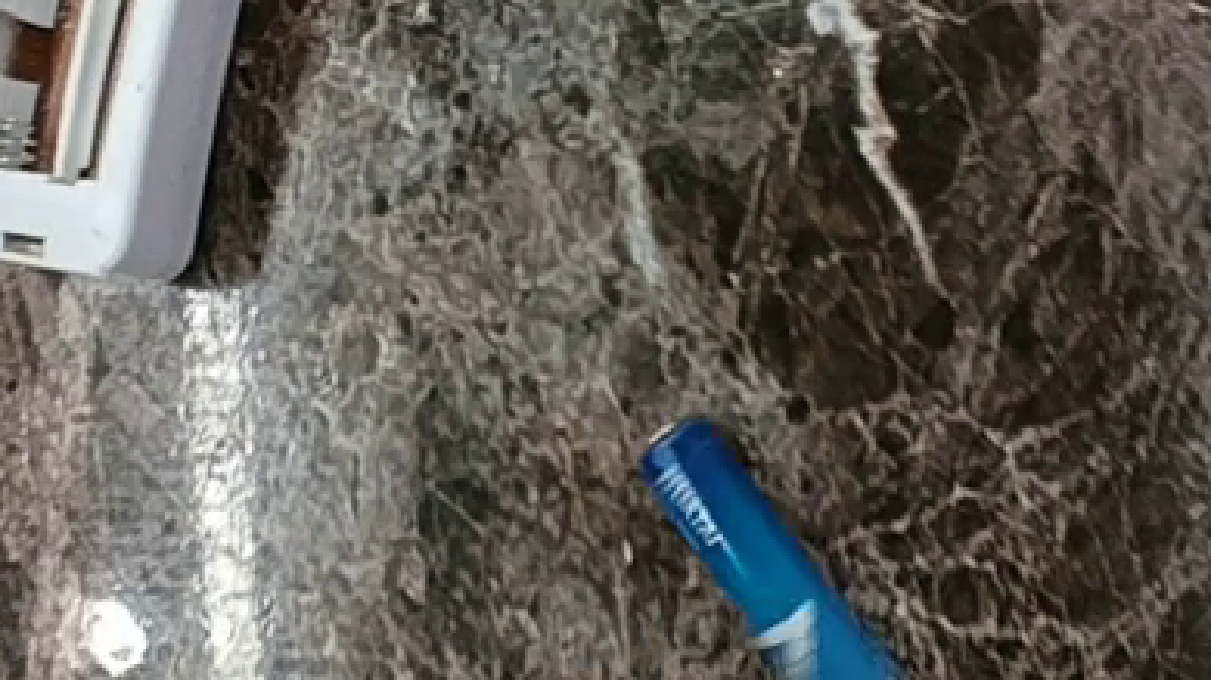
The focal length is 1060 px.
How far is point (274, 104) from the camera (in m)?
0.134
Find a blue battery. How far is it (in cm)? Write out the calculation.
Pixel: (839, 672)
Opposite edges: (733, 601), (803, 549)
Apparent span = sqrt((803 - 733)**2 + (601 - 549)**2) = 87 px
Physical span ~ 1.1 cm
Distance = focal length * physical span / apparent span = 1060 * 1.1 / 87 = 13.4 cm
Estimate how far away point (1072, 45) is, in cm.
13.6
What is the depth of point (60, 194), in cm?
11.4
